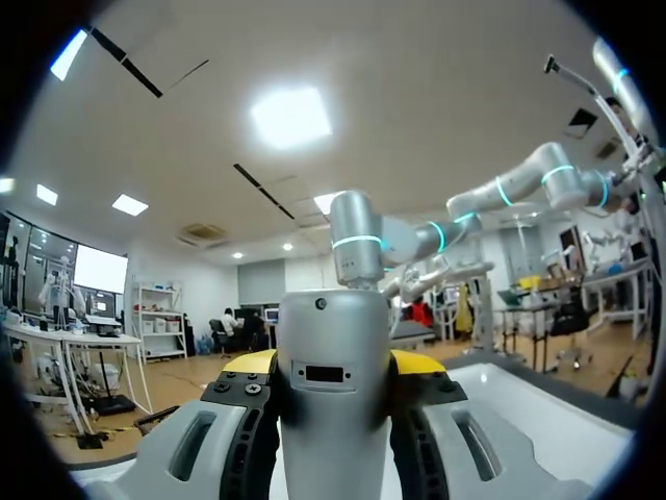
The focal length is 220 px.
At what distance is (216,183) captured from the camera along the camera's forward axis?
2.484m

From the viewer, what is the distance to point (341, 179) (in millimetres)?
2852

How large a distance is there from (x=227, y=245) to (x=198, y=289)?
1364mm

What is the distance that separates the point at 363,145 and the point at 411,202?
5.585ft

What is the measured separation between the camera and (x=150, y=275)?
3360 mm

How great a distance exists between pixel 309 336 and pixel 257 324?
4991mm

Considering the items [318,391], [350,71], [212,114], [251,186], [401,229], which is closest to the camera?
[318,391]

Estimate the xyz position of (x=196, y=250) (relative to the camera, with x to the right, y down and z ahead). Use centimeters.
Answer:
(-339.7, -17.3, 449.4)

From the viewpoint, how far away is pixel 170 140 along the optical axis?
1540 millimetres

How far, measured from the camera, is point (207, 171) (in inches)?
86.75

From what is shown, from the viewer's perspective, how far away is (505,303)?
1.889 metres

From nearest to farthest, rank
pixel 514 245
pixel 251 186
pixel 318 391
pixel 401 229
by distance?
pixel 318 391 < pixel 401 229 < pixel 251 186 < pixel 514 245

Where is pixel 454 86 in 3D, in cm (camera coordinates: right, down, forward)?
(105.5, -155.4, 134.1)

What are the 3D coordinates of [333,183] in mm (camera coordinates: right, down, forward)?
(-65, -1021, 2932)

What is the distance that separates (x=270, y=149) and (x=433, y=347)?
161.56 inches

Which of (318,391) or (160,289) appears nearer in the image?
(318,391)

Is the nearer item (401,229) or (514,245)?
(401,229)

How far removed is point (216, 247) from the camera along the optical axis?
4.525 meters

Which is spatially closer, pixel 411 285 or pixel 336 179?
pixel 411 285

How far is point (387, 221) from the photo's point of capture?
47.6 cm

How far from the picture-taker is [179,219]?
10.172ft

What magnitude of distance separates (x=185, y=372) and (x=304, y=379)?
3.882 m

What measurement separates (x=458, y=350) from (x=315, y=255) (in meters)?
3.759
